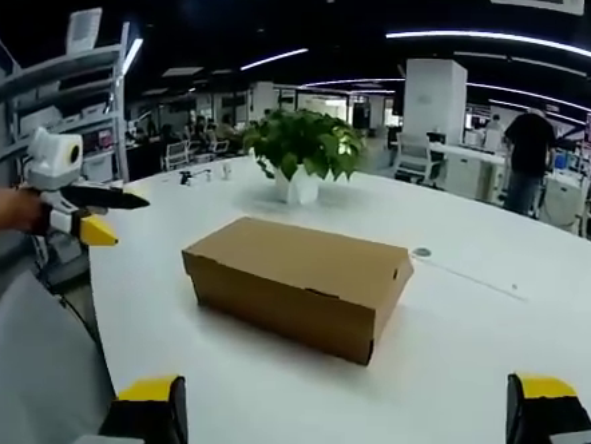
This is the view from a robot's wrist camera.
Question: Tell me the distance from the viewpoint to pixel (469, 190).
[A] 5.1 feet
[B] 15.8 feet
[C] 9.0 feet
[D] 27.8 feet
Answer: C

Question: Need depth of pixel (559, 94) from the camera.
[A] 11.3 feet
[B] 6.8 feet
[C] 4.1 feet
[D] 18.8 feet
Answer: A

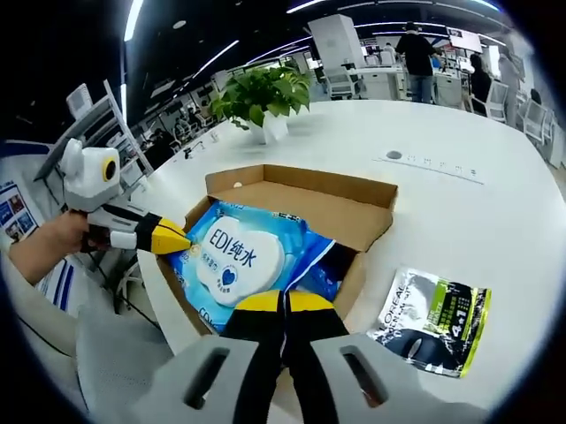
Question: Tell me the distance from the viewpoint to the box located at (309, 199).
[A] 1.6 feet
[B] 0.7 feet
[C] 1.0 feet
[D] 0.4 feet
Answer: C

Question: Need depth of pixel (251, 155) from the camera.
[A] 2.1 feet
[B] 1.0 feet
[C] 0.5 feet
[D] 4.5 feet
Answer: A

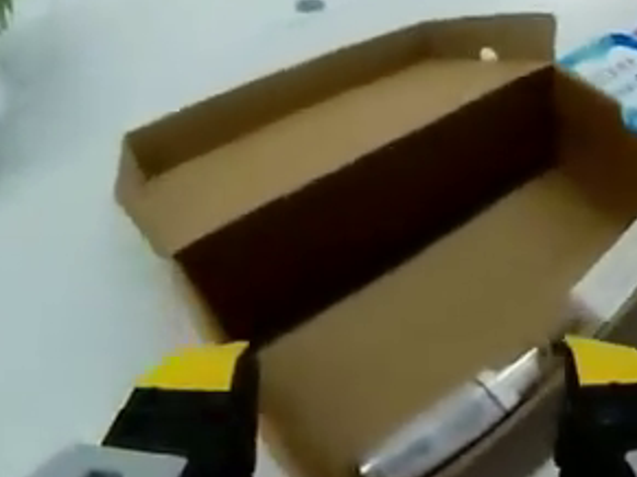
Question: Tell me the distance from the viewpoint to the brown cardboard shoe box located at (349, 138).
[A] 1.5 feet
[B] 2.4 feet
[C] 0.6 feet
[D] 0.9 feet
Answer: D

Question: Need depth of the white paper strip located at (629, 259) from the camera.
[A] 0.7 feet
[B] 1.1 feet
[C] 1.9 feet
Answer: A

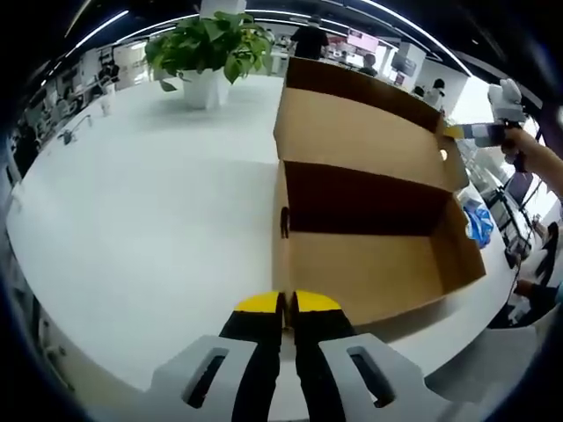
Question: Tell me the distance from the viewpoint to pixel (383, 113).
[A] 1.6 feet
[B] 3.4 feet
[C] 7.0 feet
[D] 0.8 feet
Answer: D

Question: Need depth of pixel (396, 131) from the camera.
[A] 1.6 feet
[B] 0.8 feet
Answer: B

